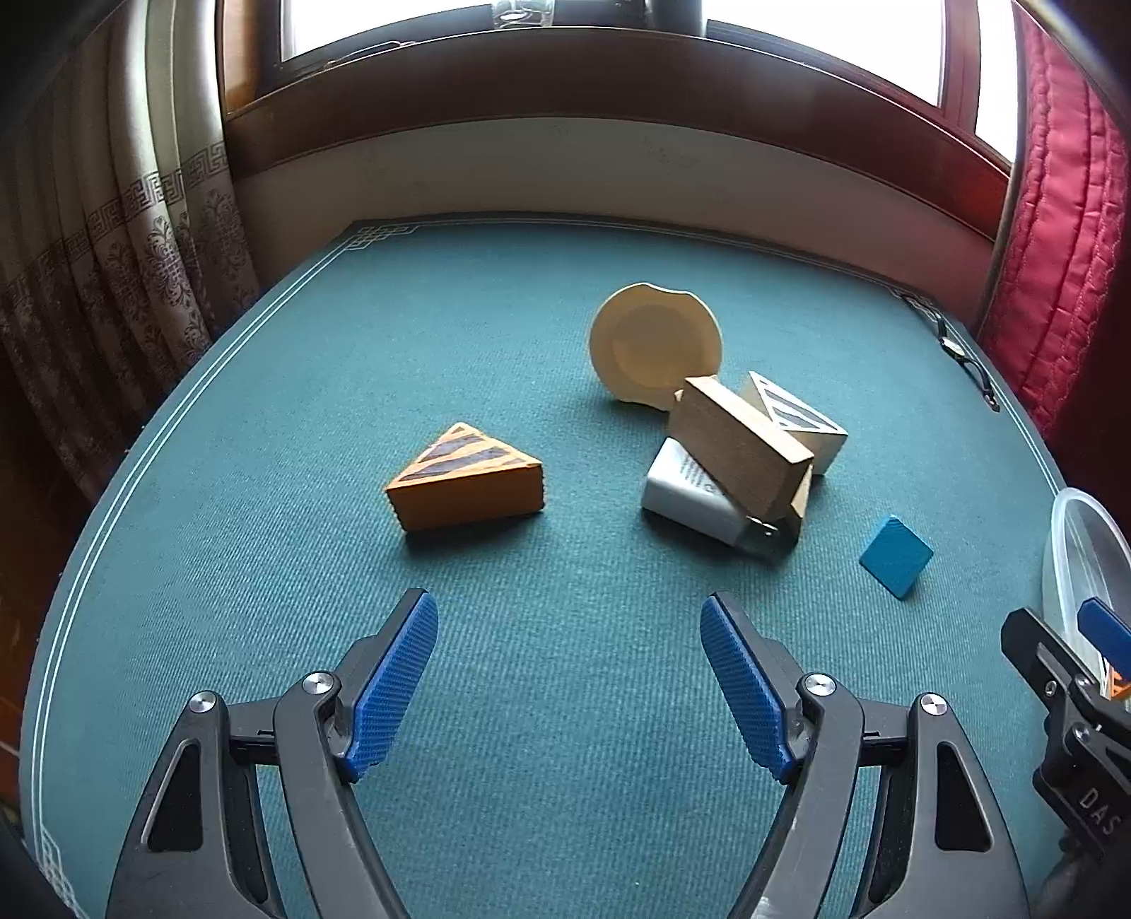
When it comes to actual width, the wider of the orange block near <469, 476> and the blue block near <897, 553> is the orange block.
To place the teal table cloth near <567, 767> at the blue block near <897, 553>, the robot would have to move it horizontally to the right in the image.
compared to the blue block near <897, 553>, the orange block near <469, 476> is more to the left in this shot.
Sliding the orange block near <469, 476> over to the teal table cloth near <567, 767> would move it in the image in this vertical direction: down.
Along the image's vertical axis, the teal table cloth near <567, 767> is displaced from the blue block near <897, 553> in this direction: down.
